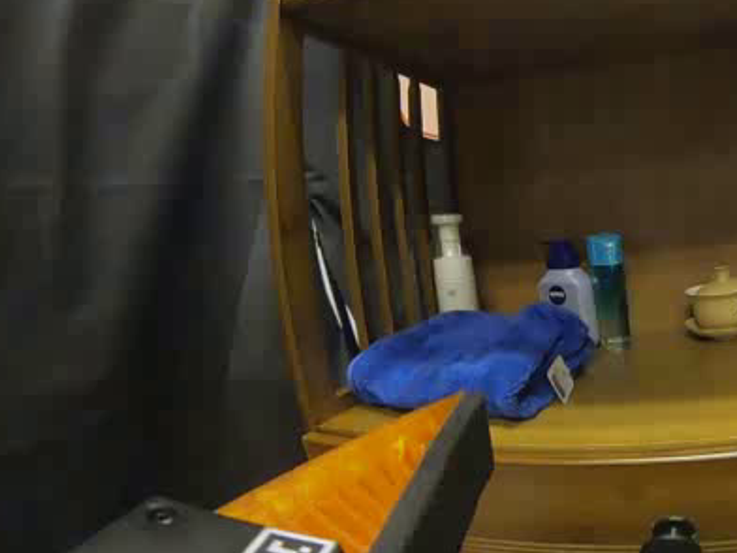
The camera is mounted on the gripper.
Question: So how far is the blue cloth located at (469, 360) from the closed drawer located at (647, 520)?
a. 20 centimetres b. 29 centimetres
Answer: a

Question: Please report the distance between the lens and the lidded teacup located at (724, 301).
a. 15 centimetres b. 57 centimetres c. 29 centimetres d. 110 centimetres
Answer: b

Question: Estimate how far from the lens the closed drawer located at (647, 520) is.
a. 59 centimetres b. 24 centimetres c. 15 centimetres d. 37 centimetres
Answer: d

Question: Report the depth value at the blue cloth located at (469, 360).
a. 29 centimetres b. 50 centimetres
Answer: b

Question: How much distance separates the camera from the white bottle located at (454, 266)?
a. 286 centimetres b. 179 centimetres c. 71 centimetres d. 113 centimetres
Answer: c

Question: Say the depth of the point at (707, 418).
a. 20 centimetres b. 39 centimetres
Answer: b

